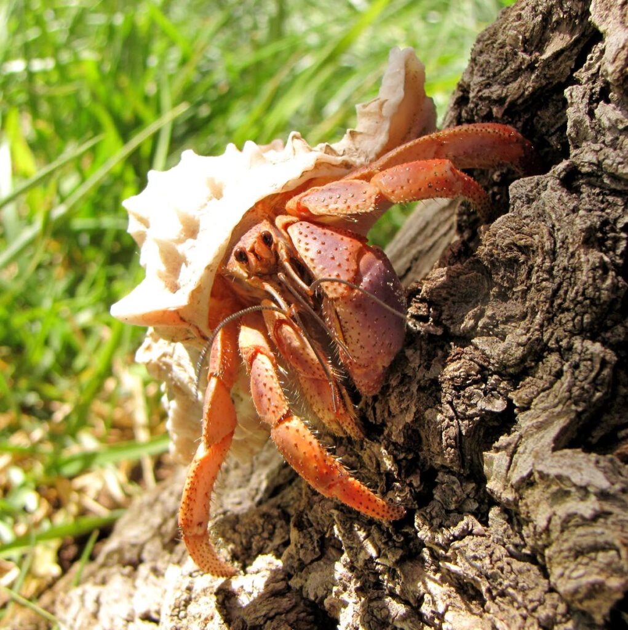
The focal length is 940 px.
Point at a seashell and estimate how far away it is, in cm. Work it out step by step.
Pixel: (221, 215)
Edge pixels: (136, 357), (394, 48)
Size in the image = √((394 − 136)² + (357 − 48)²) = 403 px
Actual size ≈ 5.4 cm
Depth = focal length × actual size / size in the image = 940 × 5.4 / 403 = 12.6 cm
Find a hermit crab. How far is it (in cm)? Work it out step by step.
Pixel: (293, 283)
Edge pixels: (183, 536), (417, 60)
Size in the image = √((417 − 183)² + (536 − 60)²) = 530 px
Actual size ≈ 6.9 cm
Depth = focal length × actual size / size in the image = 940 × 6.9 / 530 = 12.2 cm
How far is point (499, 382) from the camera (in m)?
0.104
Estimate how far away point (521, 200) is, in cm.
10.8
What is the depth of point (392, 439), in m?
0.114
